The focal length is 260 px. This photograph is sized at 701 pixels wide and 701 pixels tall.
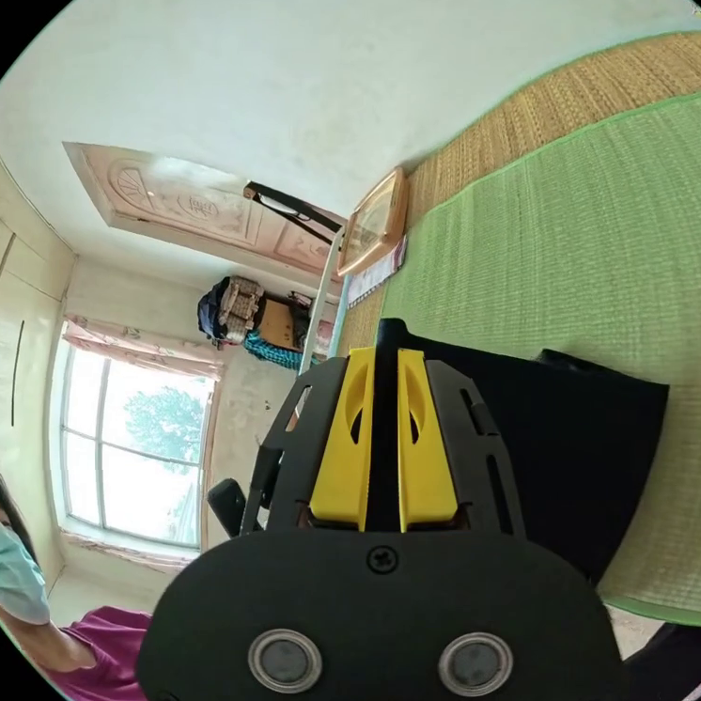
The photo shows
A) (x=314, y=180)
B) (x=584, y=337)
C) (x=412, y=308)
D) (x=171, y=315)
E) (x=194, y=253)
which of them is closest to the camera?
(x=584, y=337)

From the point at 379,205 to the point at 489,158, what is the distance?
500 millimetres

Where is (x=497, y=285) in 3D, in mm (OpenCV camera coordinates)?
(305, -140, 488)

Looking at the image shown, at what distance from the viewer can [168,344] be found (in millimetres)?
2974

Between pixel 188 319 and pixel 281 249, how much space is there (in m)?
1.858

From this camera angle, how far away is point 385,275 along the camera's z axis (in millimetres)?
916

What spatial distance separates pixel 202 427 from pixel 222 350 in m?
1.136

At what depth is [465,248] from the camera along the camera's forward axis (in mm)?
597

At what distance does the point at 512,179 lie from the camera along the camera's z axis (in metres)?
0.480

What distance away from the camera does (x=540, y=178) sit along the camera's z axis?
1.327 ft

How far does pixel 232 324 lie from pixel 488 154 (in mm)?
2500

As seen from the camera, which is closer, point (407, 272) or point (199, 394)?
point (407, 272)

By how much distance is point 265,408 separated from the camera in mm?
3511

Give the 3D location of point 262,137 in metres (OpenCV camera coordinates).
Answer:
(-0.408, -0.911, 0.902)

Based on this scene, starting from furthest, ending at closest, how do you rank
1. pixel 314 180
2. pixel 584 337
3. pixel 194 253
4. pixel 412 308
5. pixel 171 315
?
1. pixel 171 315
2. pixel 194 253
3. pixel 314 180
4. pixel 412 308
5. pixel 584 337

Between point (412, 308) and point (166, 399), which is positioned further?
point (166, 399)

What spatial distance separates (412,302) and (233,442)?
343.4 cm

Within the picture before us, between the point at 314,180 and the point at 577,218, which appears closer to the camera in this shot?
the point at 577,218

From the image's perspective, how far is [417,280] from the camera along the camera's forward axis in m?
0.762

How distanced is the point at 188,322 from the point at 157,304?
50.1 cm

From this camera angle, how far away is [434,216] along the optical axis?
746 mm

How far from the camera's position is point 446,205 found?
0.700 meters

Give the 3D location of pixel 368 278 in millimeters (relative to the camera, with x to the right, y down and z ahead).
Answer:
(69, -286, 1027)
